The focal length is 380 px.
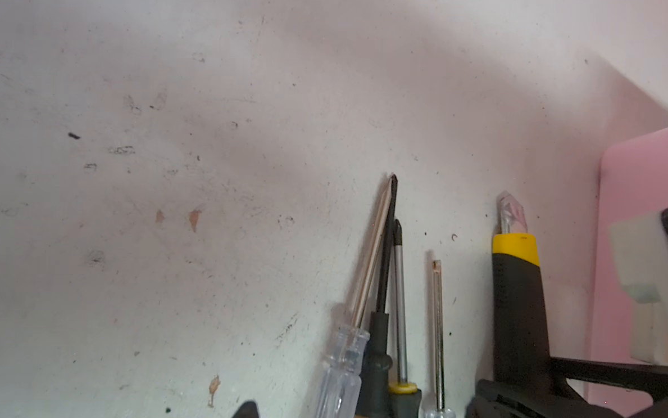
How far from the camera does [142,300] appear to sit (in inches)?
5.80

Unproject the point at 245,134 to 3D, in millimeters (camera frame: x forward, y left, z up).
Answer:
(170, 38, 31)

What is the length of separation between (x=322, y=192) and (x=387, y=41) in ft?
0.295

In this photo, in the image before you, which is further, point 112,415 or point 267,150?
point 267,150

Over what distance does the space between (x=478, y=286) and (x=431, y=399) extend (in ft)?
0.212

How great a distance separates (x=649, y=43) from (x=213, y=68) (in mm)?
400

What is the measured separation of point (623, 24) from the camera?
32.0 centimetres

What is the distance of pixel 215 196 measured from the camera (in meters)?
0.162

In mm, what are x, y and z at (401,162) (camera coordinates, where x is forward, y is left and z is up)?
(202, -37, 24)

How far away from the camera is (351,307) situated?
0.182 meters

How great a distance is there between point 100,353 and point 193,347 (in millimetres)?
31

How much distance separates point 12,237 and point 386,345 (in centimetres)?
14.9

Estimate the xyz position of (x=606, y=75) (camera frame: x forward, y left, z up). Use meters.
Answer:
(0.299, -0.228, 0.104)

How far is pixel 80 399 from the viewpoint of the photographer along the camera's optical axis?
0.137 m

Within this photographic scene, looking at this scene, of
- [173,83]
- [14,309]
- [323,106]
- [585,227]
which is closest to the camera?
[14,309]

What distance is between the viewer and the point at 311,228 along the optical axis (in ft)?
0.582

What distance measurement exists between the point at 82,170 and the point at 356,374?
0.434 ft

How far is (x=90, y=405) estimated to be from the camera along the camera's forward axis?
138 mm

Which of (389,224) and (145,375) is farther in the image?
(389,224)

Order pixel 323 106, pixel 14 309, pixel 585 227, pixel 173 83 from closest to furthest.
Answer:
pixel 14 309 < pixel 173 83 < pixel 323 106 < pixel 585 227

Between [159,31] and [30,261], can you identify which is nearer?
[30,261]

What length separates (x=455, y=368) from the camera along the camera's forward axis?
203mm

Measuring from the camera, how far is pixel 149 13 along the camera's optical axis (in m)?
0.159
